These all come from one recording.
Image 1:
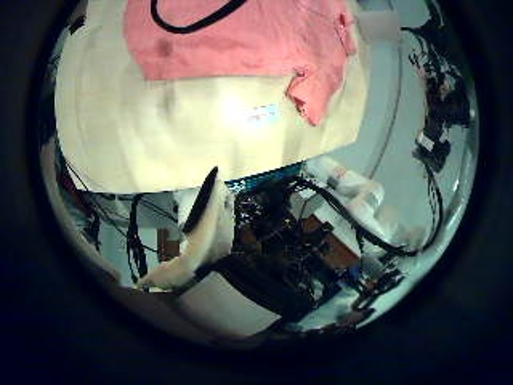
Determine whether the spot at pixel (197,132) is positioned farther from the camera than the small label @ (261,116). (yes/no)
No.

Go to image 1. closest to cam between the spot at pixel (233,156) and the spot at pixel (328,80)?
The spot at pixel (233,156).

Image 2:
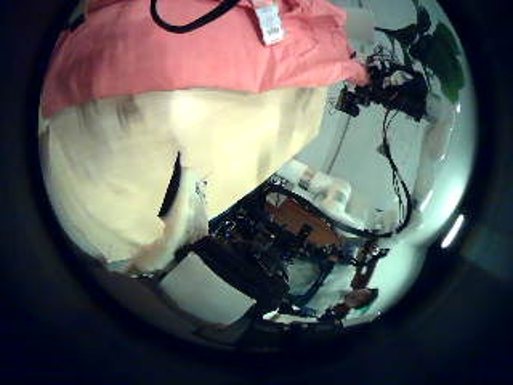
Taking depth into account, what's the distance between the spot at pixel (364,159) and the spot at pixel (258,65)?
1311mm.

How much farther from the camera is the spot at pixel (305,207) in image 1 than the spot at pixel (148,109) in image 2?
928mm.

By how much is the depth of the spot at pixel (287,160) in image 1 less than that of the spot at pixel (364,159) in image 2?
547mm.

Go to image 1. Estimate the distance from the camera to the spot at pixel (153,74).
141mm.

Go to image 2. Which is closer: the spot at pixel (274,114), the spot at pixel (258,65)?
The spot at pixel (258,65).

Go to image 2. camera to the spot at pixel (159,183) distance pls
136mm.

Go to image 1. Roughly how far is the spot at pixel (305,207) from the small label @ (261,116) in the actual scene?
1206mm.

